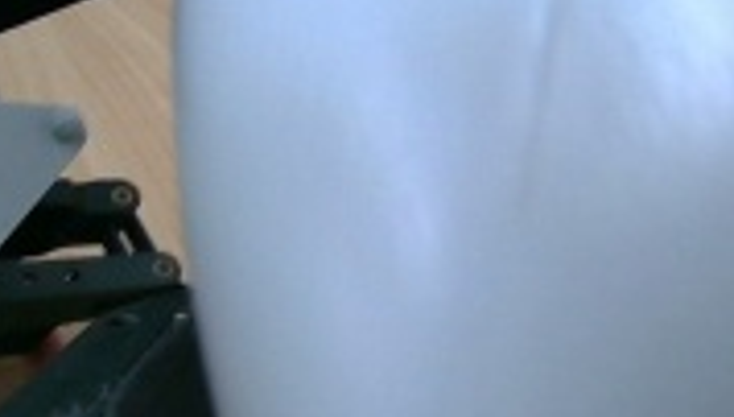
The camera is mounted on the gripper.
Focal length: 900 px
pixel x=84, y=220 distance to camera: 23.8 cm
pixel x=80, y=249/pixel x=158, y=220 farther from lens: Pixel x=158, y=220
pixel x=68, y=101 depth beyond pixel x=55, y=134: 20.0 cm
